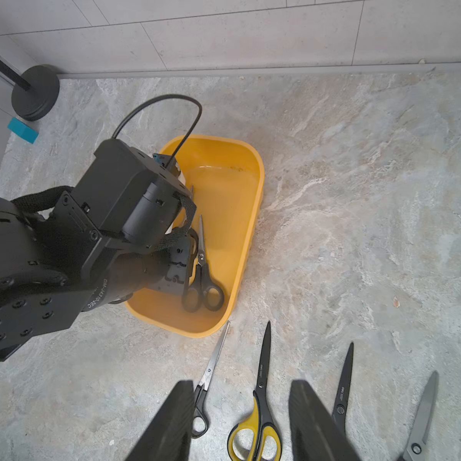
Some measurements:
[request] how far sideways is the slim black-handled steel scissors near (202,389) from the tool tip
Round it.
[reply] left: 6 cm
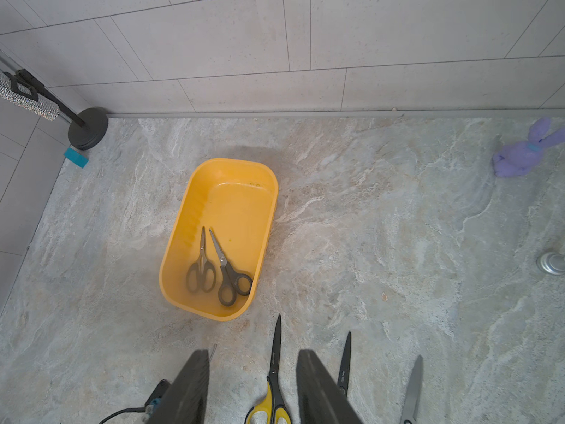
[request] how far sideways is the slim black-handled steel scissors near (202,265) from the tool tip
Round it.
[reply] left: 10 cm
